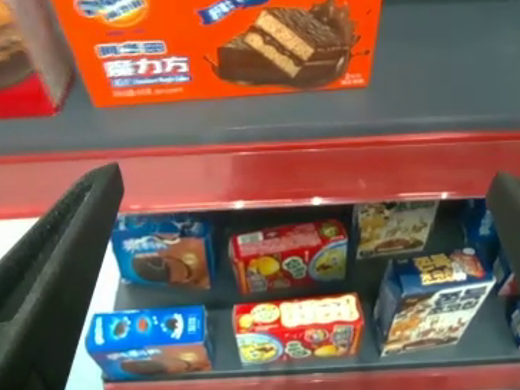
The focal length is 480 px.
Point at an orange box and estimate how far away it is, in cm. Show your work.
Position in the image: (202, 23)
Edges: (62, 26), (376, 26)
Size in the image = 376 - 62 = 314 px
True size ≈ 16.5 cm
Depth = focal length × true size / size in the image = 480 × 16.5 / 314 = 25.2 cm
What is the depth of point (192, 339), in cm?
53.1
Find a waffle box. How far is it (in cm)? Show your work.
Position in the image: (437, 284)
Edges: (374, 310), (488, 290)
Size in the image = √((488 - 374)² + (310 - 290)²) = 116 px
True size ≈ 12.5 cm
Depth = focal length × true size / size in the image = 480 × 12.5 / 116 = 51.7 cm
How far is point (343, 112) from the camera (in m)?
0.276
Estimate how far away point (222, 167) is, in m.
0.267
